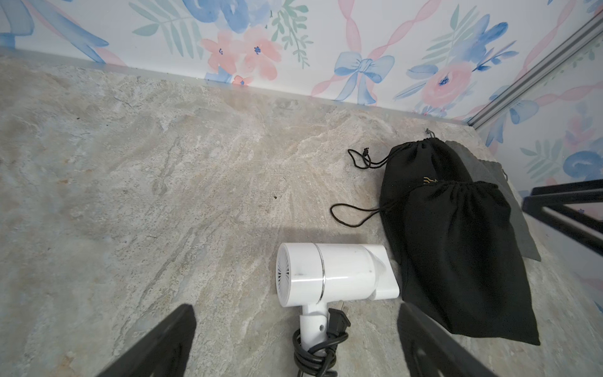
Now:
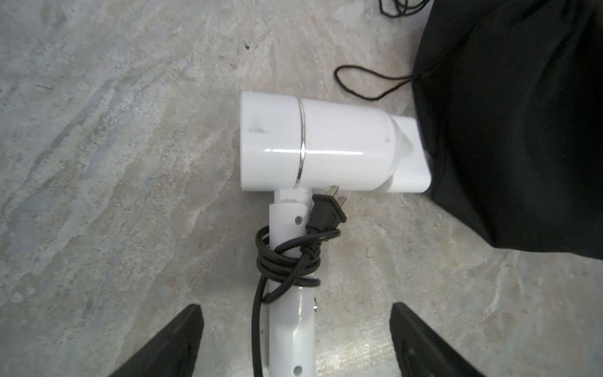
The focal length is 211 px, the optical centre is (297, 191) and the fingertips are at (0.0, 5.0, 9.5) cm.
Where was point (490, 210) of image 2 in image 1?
[442, 306]
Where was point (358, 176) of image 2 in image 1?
[355, 291]
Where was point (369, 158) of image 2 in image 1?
[361, 280]
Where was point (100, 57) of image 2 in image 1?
[186, 212]
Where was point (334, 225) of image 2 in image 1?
[344, 330]
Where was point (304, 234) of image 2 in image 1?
[326, 339]
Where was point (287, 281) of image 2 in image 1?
[318, 374]
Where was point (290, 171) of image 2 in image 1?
[316, 293]
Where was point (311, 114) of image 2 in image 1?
[326, 254]
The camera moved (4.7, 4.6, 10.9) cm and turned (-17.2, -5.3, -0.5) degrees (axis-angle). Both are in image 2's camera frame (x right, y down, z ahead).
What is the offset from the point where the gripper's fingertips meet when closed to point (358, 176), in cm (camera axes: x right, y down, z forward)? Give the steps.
Same point in image 1: (355, 291)
Lens distortion: small, but non-square pixels can throw off triangulation
Estimated depth ≈ 15.5 cm
Right of the camera = (x - centre x) * depth / focal length = (358 - 297) * 15.5 / 211 = 4.5 cm
Down from the camera = (y - centre y) * depth / focal length = (176 - 191) * 15.5 / 211 = -1.1 cm
From the fingertips = (right, down, depth) - fingertips = (4.5, -1.1, 15.5) - (0.0, 5.0, 9.5) = (4.5, -6.1, 6.0) cm
Between the fingers? no
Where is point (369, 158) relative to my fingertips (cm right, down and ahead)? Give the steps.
Same point in image 1: (361, 280)
Lens distortion: small, but non-square pixels can throw off triangulation
Estimated depth ≈ 14.9 cm
Right of the camera = (x - centre x) * depth / focal length = (369 - 297) * 14.9 / 211 = 5.1 cm
Down from the camera = (y - centre y) * depth / focal length = (158 - 191) * 14.9 / 211 = -2.3 cm
From the fingertips = (right, down, depth) - fingertips = (5.1, -2.3, 14.9) - (0.0, 5.0, 9.5) = (5.1, -7.3, 5.4) cm
Between the fingers? no
